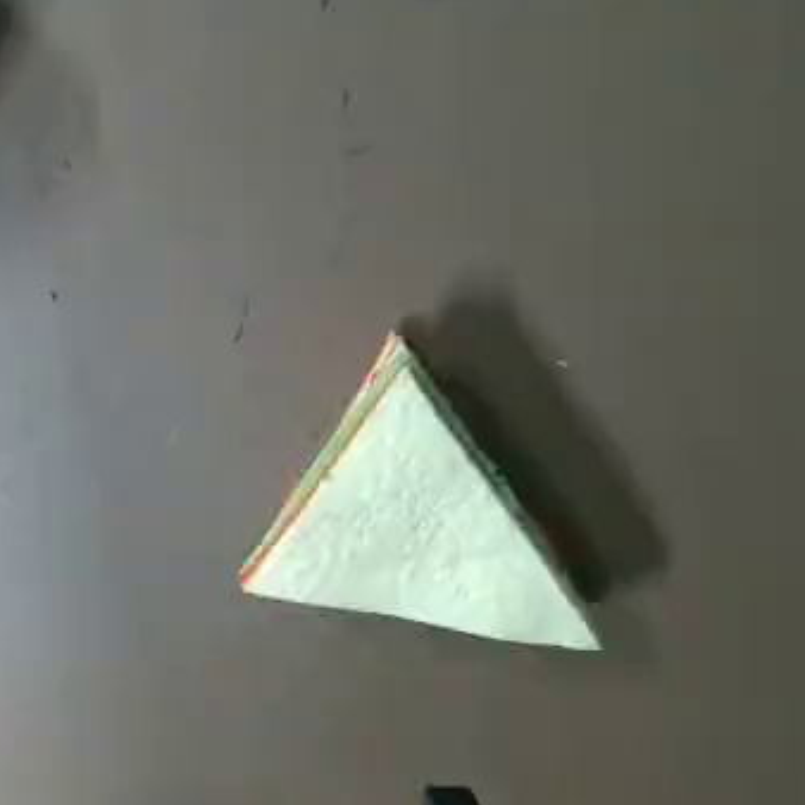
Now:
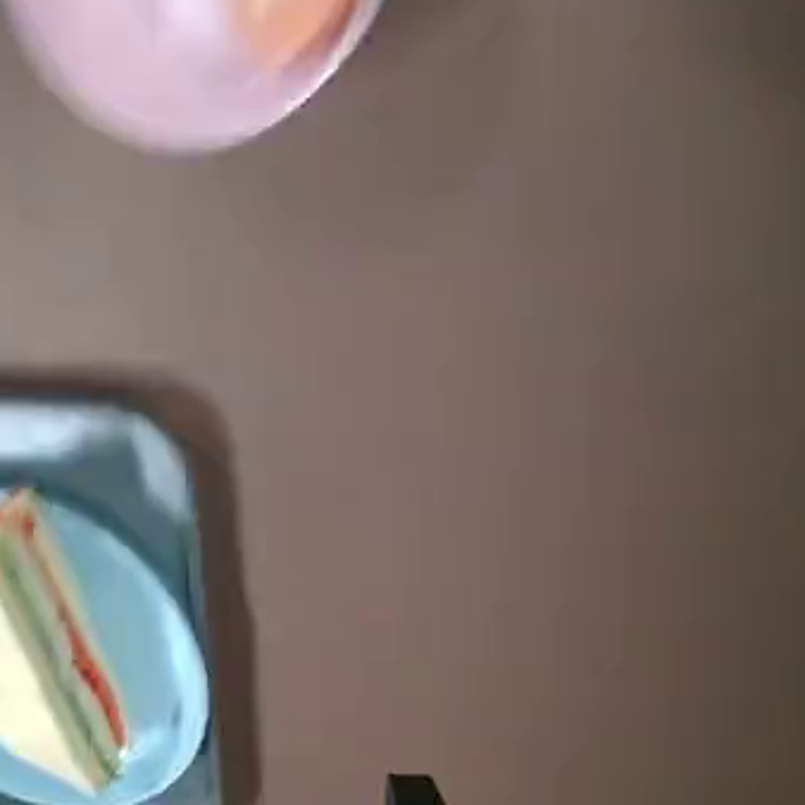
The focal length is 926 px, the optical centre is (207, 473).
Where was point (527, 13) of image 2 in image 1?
out of view
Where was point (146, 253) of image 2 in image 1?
out of view
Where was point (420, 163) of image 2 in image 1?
out of view
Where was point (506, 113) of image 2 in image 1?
out of view
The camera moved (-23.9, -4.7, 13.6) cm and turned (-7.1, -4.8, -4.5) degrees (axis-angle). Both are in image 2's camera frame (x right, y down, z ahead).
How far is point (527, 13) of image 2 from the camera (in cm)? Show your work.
In image 1: out of view, so can't triangulate
Depth: about 27.9 cm
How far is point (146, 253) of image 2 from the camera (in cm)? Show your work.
In image 1: out of view, so can't triangulate
Depth: about 35.6 cm
